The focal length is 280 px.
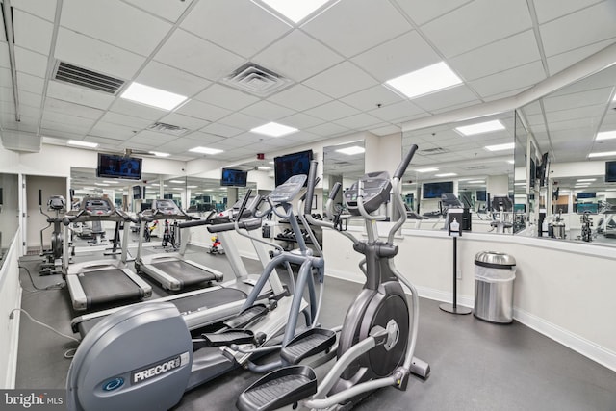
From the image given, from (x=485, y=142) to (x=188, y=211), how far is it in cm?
802

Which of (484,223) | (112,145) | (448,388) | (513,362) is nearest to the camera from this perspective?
(448,388)

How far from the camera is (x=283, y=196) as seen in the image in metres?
2.44

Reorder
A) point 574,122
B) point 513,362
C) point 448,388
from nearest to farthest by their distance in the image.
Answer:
point 448,388 → point 513,362 → point 574,122

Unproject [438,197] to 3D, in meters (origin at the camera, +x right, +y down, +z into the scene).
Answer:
(2.33, -0.14, 4.93)

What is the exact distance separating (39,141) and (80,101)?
3708 millimetres

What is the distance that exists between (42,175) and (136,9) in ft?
24.1

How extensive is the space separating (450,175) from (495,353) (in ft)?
10.7

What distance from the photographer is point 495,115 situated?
149 inches

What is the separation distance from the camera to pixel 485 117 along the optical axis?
388cm

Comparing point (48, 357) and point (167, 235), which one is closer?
point (48, 357)

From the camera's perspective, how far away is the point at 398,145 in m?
5.00

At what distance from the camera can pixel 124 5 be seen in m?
2.03

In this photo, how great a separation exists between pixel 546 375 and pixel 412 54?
293 cm

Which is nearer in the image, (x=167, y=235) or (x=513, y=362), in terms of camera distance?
(x=513, y=362)

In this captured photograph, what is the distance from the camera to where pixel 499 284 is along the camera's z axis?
311 centimetres

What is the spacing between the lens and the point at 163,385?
1555 mm

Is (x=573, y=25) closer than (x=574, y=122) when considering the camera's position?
Yes

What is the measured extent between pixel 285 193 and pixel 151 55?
1929 millimetres

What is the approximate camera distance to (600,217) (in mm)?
2658

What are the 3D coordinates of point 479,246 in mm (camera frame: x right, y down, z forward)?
(2227, 536, 3574)

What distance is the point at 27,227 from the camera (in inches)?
284

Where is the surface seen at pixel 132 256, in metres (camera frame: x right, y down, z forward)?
(-4.35, 1.26, 6.84)
